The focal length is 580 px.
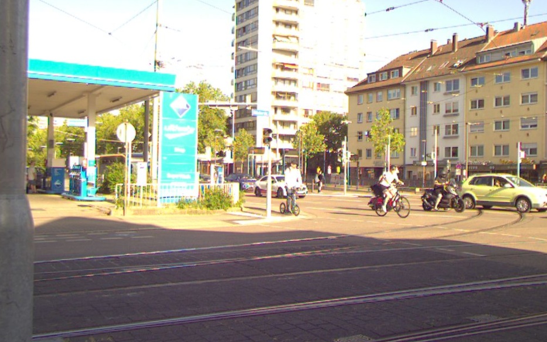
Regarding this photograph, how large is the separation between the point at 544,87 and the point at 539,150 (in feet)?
21.8

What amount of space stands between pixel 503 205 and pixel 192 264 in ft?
62.5

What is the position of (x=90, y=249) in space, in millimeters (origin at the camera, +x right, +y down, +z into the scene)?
(-3062, 1255, 9564)

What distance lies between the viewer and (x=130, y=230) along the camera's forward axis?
1352 centimetres

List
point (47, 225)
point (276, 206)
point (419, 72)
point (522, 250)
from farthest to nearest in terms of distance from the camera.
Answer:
1. point (419, 72)
2. point (276, 206)
3. point (47, 225)
4. point (522, 250)

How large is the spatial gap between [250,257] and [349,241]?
300 centimetres

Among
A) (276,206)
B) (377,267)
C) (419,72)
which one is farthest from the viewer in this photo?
(419,72)

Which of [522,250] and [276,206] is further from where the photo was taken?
[276,206]

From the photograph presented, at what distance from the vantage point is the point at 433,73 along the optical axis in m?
77.0

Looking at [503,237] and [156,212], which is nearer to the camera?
[503,237]

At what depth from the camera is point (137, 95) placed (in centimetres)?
2720

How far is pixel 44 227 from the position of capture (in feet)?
46.1

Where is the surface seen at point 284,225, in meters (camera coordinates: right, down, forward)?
(0.25, 1.34, 14.85)

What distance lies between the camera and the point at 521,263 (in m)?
8.85

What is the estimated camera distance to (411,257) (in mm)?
9294

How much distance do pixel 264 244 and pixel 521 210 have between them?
13.9 metres

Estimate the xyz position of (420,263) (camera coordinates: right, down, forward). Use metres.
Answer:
(2.14, 1.31, 8.54)

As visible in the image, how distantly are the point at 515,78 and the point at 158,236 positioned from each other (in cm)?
6395

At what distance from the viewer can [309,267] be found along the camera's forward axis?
26.8 feet

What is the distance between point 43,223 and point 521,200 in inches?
711

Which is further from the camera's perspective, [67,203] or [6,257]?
[67,203]

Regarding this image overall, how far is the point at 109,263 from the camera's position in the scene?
814cm

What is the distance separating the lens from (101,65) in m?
22.5
